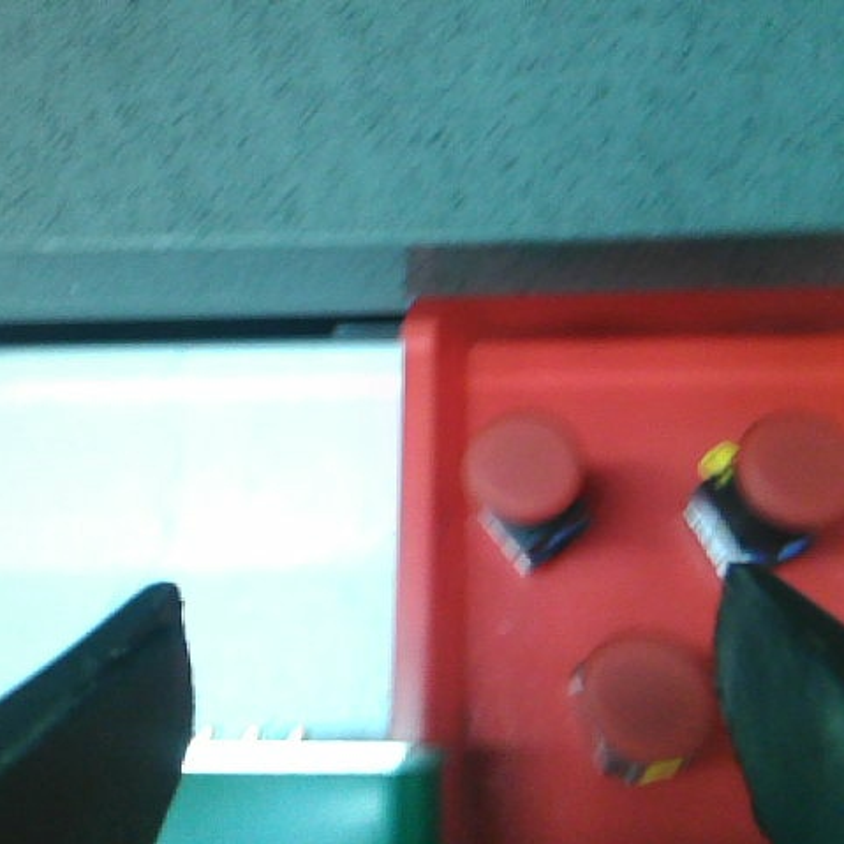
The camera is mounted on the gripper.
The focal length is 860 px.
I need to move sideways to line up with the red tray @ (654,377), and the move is 0.085 meters to the right.
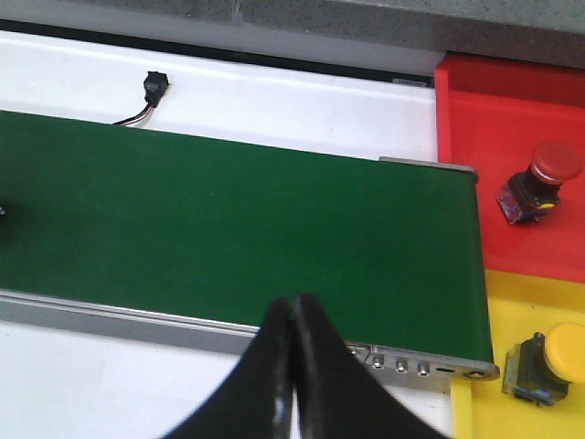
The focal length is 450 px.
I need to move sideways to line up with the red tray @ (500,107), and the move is 0.224 meters to the right.
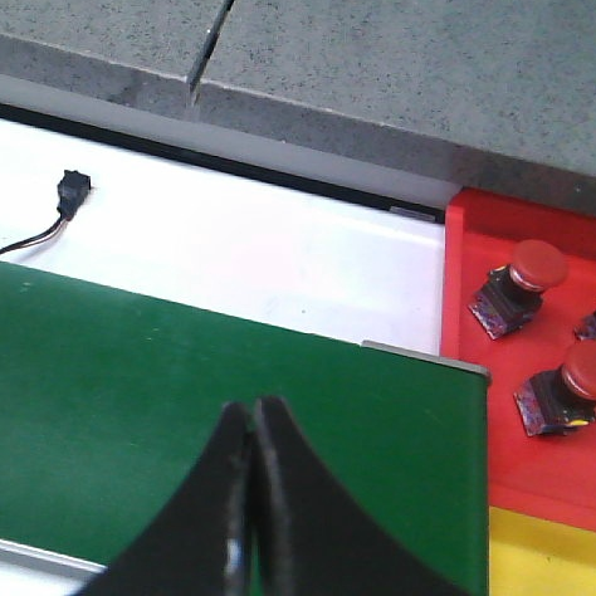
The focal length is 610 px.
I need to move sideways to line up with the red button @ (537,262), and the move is 0.189 meters to the right.
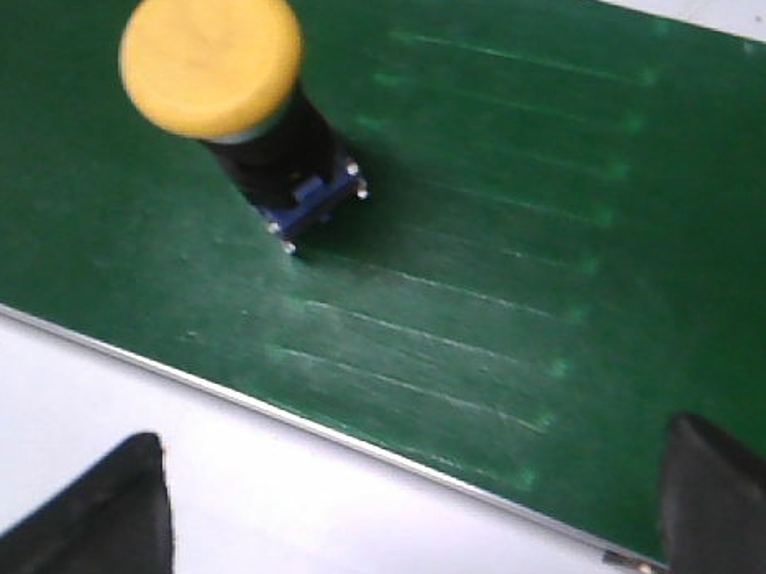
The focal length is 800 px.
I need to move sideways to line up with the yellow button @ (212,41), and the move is 0.039 meters to the left.
